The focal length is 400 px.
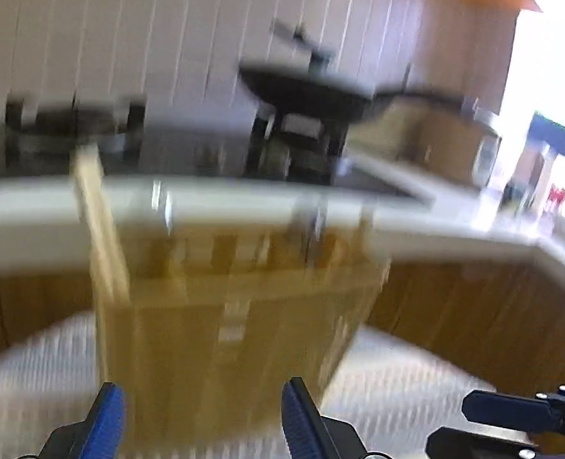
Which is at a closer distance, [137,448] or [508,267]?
[137,448]

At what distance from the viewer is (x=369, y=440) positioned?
0.30 meters

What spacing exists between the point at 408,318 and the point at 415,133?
774mm

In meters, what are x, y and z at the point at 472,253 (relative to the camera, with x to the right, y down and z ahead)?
(0.349, 0.031, 0.664)

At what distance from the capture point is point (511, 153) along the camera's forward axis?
1221 millimetres

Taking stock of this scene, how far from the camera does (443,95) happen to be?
20.36 inches

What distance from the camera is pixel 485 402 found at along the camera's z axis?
0.624 feet

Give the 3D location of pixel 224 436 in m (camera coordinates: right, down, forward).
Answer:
(-0.039, 0.152, 0.262)

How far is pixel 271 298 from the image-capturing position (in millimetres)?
212

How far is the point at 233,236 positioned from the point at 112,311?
0.377 ft

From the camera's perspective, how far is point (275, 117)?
734 millimetres

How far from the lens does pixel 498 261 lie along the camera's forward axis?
779mm

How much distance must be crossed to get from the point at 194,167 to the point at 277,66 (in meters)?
0.27

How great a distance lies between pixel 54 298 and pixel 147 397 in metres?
0.18

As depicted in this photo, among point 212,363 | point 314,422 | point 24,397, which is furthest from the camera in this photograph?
point 24,397

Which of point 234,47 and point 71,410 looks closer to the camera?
point 71,410

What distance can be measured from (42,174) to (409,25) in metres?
1.20

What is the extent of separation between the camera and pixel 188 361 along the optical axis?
0.21 metres

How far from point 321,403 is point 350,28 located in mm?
1039

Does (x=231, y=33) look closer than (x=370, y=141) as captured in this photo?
Yes

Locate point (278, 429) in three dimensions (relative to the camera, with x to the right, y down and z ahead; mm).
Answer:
(1, 158, 289)

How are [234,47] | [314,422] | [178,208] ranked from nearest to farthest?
[314,422], [178,208], [234,47]

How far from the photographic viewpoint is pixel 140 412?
0.703ft
